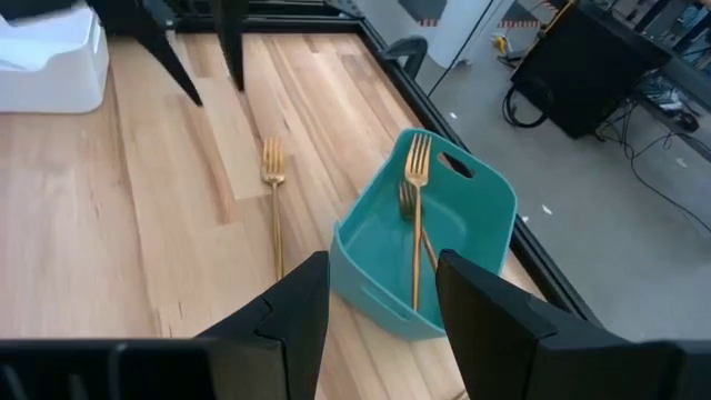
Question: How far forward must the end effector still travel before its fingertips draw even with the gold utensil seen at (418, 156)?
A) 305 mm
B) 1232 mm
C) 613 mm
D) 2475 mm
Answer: A) 305 mm

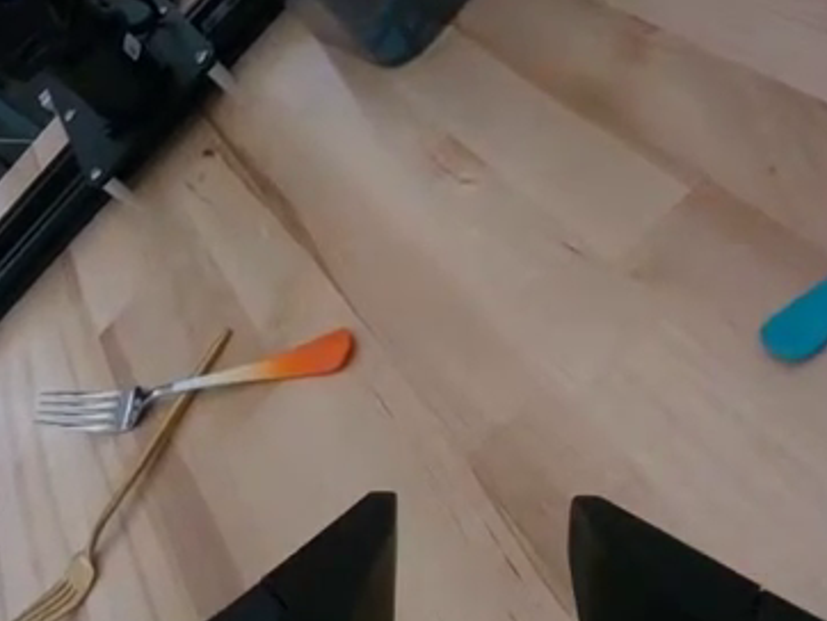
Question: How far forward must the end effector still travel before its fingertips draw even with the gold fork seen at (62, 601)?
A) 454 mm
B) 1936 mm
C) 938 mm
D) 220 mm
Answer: D) 220 mm

